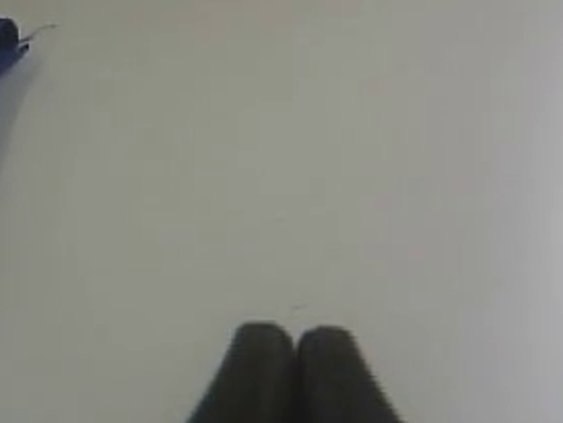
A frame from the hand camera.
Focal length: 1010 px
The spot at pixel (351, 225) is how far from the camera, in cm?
Roughly 40.6 cm.

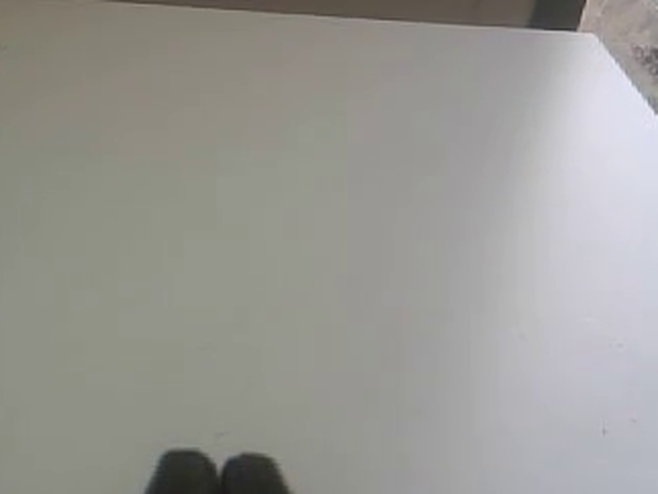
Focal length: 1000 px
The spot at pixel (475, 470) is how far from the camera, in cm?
Roughly 36.4 cm.

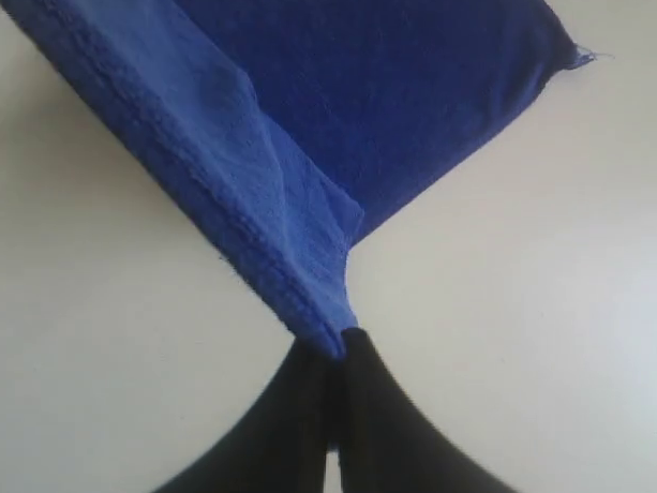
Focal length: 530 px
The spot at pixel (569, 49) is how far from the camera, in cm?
Roughly 42.4 cm.

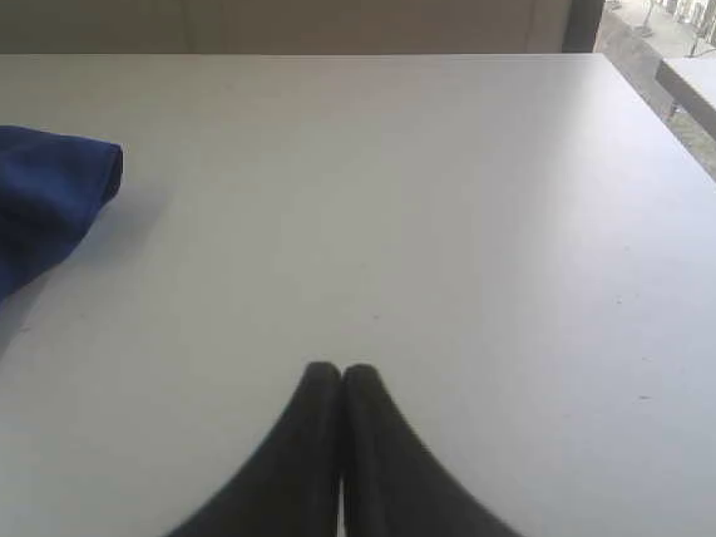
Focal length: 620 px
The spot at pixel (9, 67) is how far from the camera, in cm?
Roughly 69.0 cm.

